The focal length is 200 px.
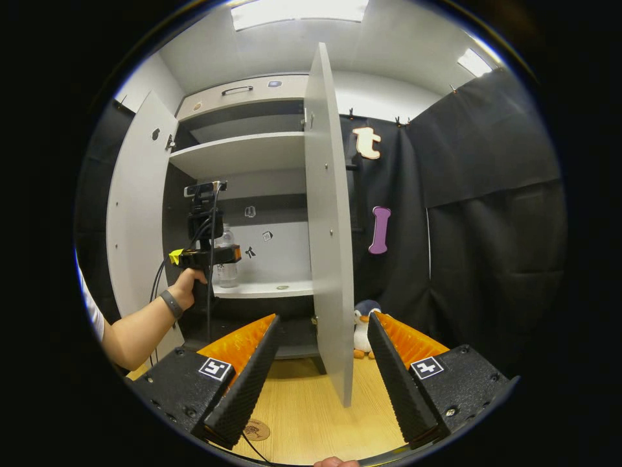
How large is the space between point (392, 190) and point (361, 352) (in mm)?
879

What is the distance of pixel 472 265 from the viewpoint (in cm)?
65.4

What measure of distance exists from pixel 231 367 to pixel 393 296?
1.08 metres

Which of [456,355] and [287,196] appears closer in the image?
[456,355]

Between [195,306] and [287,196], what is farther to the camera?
[287,196]

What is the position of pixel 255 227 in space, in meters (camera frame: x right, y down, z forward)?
(-0.202, -0.025, 0.698)

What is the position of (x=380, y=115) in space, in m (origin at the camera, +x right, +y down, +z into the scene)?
(0.424, -0.871, 0.952)

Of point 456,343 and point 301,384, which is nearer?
point 301,384

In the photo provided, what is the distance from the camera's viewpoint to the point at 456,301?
2.397 feet

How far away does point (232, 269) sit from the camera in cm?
51.3

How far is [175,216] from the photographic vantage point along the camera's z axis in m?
0.55

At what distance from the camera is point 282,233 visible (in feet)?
2.32

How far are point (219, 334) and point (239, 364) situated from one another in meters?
0.58

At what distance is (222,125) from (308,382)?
0.95 meters

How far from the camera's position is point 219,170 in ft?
2.04

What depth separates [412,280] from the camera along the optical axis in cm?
96.3

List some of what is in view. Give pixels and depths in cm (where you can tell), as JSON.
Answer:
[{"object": "toy penguin", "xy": [363, 323]}, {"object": "bottle", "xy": [226, 268], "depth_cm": 49.8}, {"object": "round coaster", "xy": [256, 429]}]

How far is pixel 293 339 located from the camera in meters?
0.53
